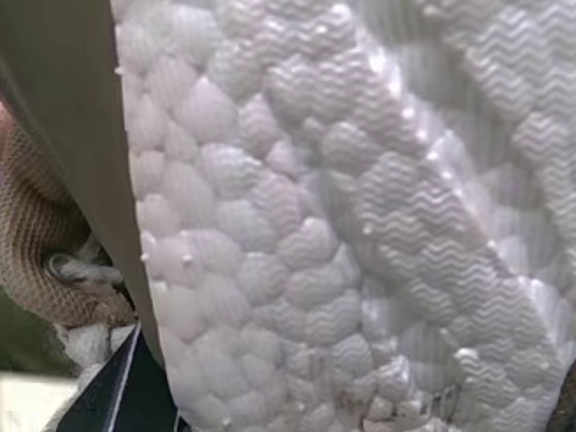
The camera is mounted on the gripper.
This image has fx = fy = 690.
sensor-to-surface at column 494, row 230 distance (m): 0.058
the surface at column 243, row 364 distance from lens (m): 0.062
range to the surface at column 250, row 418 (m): 0.063
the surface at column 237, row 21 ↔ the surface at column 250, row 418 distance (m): 0.036
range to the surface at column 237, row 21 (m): 0.062
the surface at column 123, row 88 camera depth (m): 0.062
